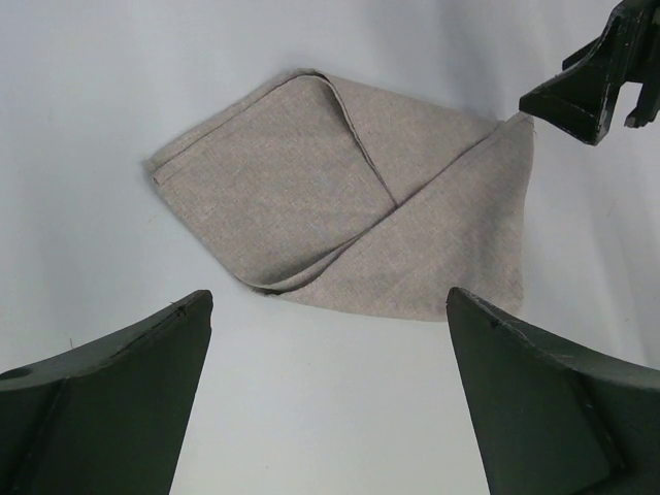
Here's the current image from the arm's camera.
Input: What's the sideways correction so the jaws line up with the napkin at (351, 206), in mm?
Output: 21 mm right
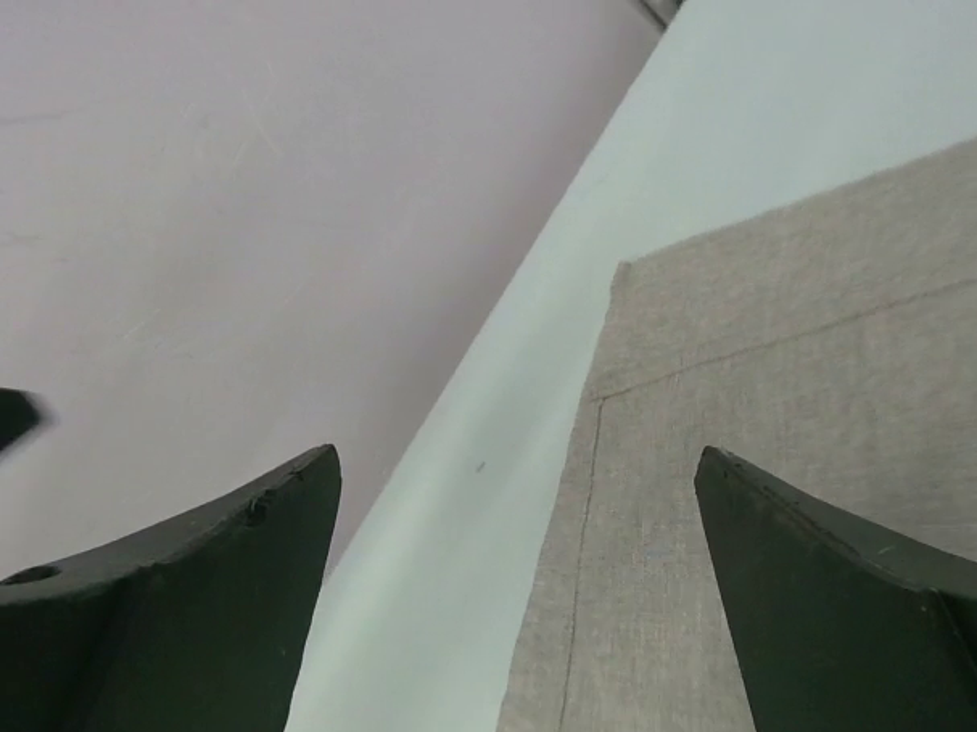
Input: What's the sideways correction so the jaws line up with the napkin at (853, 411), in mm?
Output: 111 mm right
